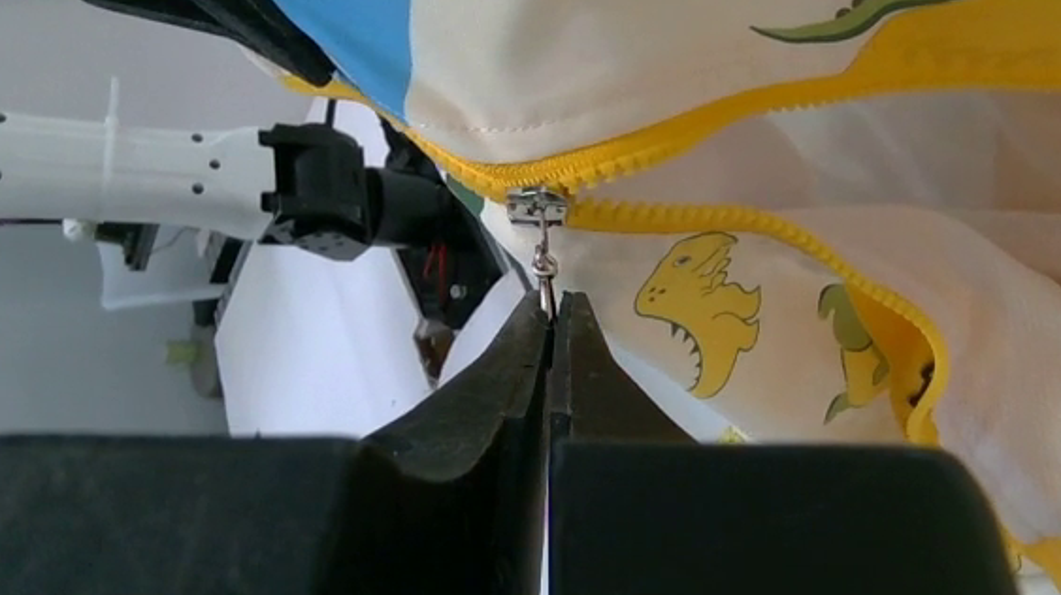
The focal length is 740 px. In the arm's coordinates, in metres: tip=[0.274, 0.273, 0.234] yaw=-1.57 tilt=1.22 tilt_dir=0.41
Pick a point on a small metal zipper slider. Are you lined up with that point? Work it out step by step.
Small metal zipper slider: at (539, 208)
Spot straight below the gripper: (661, 309)
Error right in the image ≈ 0.012 m (measured in the arm's xy plane; from this camera angle, the point appears left of the landing spot)
Error up in the image ≈ 0.017 m
Image right, in the arm's axes = (cos(yaw), sin(yaw)) = (cos(-1.57), sin(-1.57)) = (0.001, -1.000)
Image up, in the arm's axes = (-sin(yaw), cos(yaw)) = (1.000, 0.001)
Move = error right * image right + error up * image up = 0.012 * (0.001, -1.000) + 0.017 * (1.000, 0.001) = (0.017, -0.012) m
New position = tip + move = (0.274, 0.273) + (0.017, -0.012) = (0.291, 0.261) m
Length of the move = sqrt(0.017^2 + (-0.012)^2) = 0.021 m
Lined up (within 0.02 m)? 0.021 >= 0.02, so no
